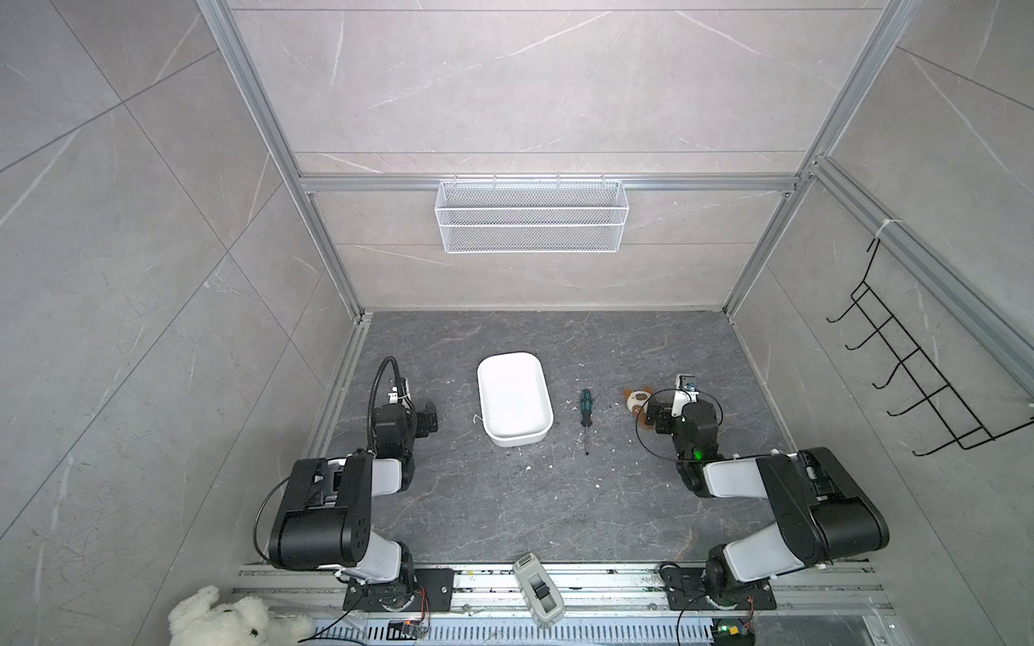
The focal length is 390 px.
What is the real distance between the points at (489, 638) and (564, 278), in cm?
87.7
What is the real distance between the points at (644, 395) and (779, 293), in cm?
46.6
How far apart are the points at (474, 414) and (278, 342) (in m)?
0.485
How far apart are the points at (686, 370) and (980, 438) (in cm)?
56.1
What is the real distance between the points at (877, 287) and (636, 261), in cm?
53.2
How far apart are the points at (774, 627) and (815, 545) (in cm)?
41.8
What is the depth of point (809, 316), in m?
0.963
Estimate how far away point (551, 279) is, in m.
1.174
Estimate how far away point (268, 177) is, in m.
0.853
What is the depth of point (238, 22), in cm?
71.3
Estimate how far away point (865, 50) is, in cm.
74.5
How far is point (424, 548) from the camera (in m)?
0.804
